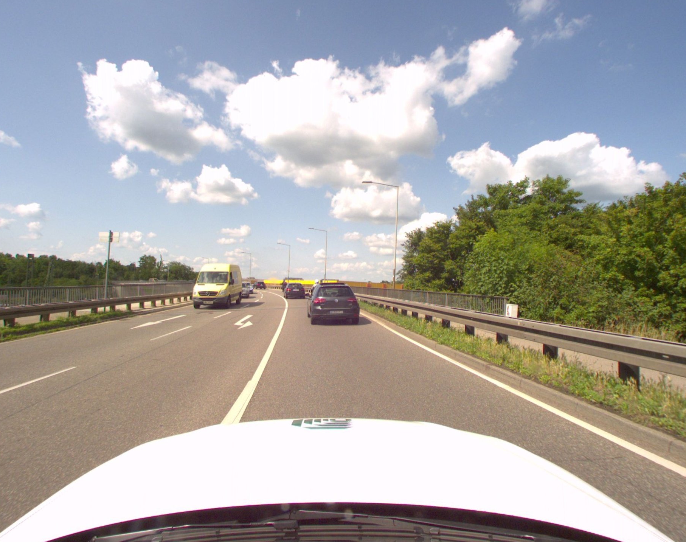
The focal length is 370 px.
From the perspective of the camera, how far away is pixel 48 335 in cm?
995

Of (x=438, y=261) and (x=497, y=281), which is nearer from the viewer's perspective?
(x=497, y=281)

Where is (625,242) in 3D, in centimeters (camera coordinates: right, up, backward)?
(954, 94, -1329)

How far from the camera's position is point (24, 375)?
5664 millimetres

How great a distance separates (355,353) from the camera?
7.64m

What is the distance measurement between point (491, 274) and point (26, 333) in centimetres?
1450

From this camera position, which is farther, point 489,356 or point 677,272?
point 677,272

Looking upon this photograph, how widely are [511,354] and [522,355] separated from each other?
421 mm

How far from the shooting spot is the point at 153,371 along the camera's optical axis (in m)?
5.95

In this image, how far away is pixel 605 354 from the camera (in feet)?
15.4

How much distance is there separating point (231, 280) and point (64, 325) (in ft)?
34.4

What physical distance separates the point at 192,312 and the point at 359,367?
44.6 feet

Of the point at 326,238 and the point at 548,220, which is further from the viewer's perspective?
the point at 326,238

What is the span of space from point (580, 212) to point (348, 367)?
23.9 metres

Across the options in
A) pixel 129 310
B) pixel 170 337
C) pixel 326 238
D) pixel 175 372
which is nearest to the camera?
pixel 175 372

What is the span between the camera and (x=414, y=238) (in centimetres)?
2783

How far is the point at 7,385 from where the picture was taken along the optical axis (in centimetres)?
503

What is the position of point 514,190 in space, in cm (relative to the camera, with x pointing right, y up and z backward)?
(1175, 551, -2655)

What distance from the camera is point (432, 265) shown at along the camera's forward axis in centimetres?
2473

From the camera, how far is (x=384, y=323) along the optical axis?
1336 centimetres

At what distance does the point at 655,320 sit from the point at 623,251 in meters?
2.26

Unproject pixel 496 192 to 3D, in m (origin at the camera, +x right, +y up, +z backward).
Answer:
(10.84, 5.53, -27.27)

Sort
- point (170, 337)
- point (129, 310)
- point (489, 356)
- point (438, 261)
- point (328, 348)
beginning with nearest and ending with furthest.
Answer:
1. point (489, 356)
2. point (328, 348)
3. point (170, 337)
4. point (129, 310)
5. point (438, 261)
